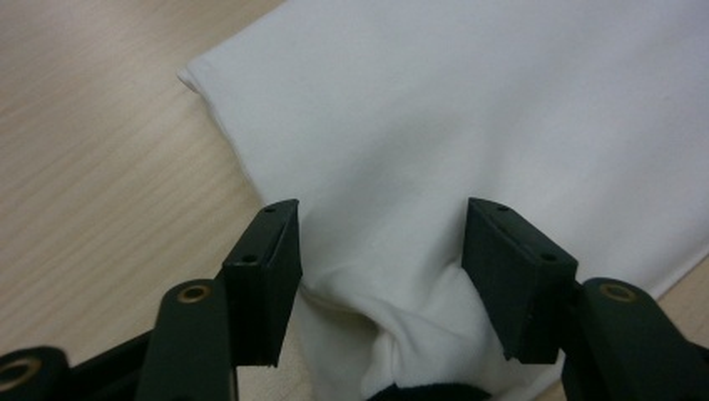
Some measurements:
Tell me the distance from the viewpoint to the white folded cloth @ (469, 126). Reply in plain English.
11.4 centimetres.
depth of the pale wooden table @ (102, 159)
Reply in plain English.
It's 16.0 centimetres away.
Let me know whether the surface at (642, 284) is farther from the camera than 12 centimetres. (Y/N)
N
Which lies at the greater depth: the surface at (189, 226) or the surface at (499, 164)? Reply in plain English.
The surface at (189, 226).
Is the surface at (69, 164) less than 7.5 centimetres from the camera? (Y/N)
N
